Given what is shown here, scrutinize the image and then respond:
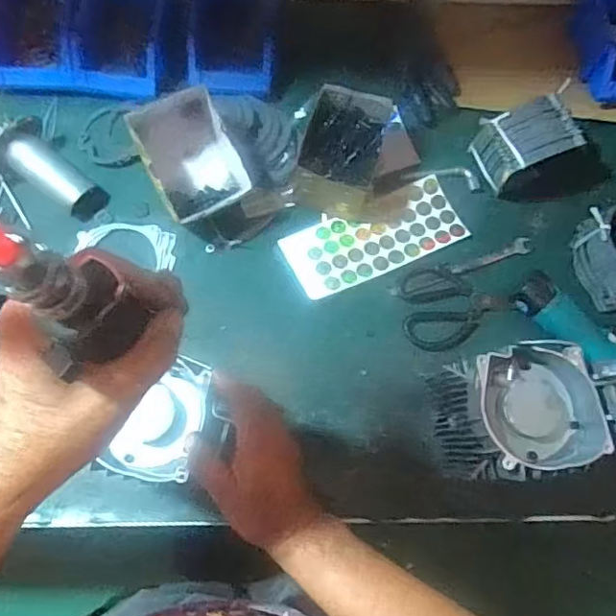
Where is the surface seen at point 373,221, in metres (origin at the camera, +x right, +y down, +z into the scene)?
(0.091, -0.121, 0.786)

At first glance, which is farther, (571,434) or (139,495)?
(139,495)

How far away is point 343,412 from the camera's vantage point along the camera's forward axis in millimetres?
728

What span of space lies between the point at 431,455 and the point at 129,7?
2.341 ft

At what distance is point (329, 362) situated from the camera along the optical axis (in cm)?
73.4

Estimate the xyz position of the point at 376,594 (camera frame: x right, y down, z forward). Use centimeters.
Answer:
(4.8, 20.3, 40.6)

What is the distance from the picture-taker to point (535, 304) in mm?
724

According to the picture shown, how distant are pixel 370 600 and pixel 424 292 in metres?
0.432

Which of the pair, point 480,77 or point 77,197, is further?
point 480,77

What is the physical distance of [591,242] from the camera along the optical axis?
74.6cm

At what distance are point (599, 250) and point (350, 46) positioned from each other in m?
0.450

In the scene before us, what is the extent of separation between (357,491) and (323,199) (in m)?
0.368

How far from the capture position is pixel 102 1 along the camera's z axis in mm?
753

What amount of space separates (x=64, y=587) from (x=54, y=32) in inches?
33.52

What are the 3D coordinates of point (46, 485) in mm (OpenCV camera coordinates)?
(-137, 93, 296)

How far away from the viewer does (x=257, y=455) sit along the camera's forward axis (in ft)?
1.559

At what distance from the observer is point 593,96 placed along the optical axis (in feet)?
2.650

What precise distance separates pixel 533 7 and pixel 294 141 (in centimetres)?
44.1

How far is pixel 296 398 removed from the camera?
719 mm

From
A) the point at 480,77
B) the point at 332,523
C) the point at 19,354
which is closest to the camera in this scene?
the point at 19,354

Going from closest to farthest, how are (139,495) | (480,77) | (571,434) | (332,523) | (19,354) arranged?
(19,354) < (332,523) < (571,434) < (139,495) < (480,77)

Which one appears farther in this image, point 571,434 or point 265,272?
point 265,272

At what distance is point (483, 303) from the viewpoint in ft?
2.461
